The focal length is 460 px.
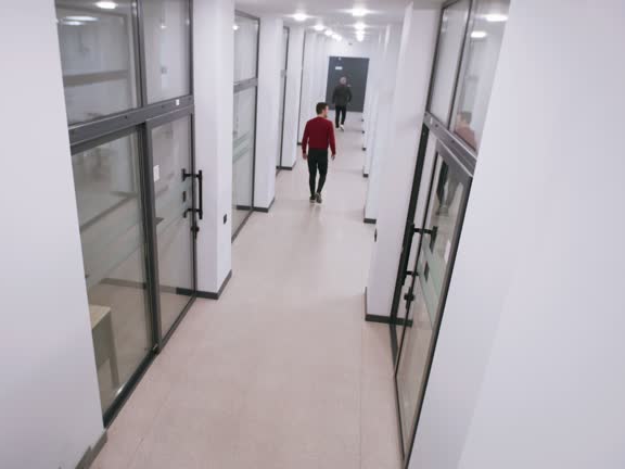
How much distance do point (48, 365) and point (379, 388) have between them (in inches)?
102

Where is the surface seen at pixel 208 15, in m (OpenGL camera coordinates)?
(-0.89, 1.87, -3.91)

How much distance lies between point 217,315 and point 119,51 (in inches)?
109

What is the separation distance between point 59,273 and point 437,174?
2.72 m

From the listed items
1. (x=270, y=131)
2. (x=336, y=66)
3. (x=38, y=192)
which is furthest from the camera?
(x=336, y=66)

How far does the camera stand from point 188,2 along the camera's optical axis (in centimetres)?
388

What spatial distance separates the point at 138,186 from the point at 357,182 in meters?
6.90

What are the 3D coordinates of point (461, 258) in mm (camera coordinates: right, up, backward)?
(658, -108, -2121)

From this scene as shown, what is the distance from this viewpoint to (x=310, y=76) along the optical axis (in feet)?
39.6

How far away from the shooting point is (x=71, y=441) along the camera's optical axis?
2.62 metres

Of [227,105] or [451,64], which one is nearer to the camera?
[451,64]

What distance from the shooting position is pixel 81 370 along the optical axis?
8.64 feet

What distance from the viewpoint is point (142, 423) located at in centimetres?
329

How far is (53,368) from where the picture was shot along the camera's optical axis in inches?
91.2

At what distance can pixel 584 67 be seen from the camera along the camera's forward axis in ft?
3.75

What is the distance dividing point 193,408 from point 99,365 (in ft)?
2.61

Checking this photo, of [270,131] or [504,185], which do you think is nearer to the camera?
[504,185]

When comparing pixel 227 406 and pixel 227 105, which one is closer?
pixel 227 406

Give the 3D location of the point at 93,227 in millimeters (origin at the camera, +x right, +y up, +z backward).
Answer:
(-1389, 45, -2838)

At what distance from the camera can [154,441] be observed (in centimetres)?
316

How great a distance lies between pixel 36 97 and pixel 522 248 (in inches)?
78.4

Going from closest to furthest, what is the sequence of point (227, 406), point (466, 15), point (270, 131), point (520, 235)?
1. point (520, 235)
2. point (466, 15)
3. point (227, 406)
4. point (270, 131)

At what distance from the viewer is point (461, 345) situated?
194 centimetres
